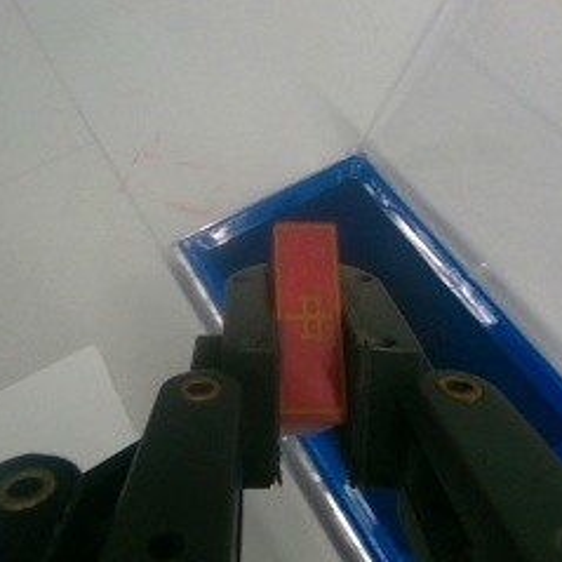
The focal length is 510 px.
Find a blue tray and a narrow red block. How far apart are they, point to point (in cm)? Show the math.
Blue tray: pixel (473, 342), depth ≈ 16.9 cm
Narrow red block: pixel (306, 262), depth ≈ 9.3 cm
Gap in the image plane ≈ 6.8 cm
Depth gap = 16.9 − 9.3 = 7.6 cm
Straight-line distance = √(gap in the image plane² + depth gap²) = √(6.8² + 7.6²) = 10.2 cm
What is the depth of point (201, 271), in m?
0.184
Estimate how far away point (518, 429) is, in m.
0.062
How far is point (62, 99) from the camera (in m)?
0.248
